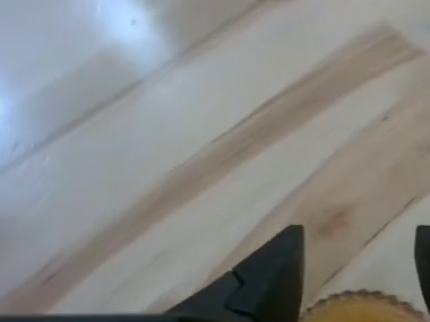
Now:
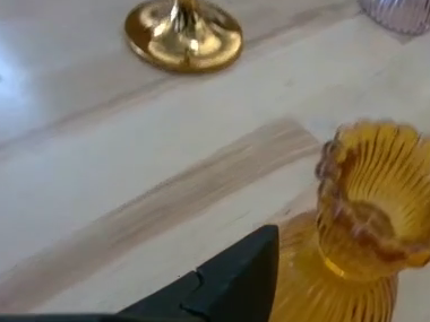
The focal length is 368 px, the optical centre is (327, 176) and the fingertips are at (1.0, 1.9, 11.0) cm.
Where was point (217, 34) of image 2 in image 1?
out of view
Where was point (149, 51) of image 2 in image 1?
out of view
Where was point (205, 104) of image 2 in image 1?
[299, 21]
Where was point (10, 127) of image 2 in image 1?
[144, 64]
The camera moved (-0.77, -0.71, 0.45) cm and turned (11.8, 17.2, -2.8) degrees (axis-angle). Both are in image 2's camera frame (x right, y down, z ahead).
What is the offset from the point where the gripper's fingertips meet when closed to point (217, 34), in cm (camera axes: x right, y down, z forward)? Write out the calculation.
Same point in image 1: out of view, so can't triangulate
Depth: about 22.3 cm
Right of the camera = (x - centre x) * depth / focal length = (217 - 327) * 22.3 / 368 = -6.7 cm
Down from the camera = (y - centre y) * depth / focal length = (34 - 176) * 22.3 / 368 = -8.6 cm
Offset = (right, down, depth) - fingertips = (-6.7, -8.6, 22.3) - (1.0, 1.9, 11.0) = (-7.7, -10.5, 11.3) cm
Between the fingers? no
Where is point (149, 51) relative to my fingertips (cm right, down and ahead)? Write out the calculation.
Same point in image 1: out of view, so can't triangulate
Depth: about 20.2 cm
Right of the camera: about -9.9 cm
Down from the camera: about -7.0 cm
Offset = (right, down, depth) - fingertips = (-9.9, -7.0, 20.2) - (1.0, 1.9, 11.0) = (-10.9, -8.9, 9.2) cm
Between the fingers? no
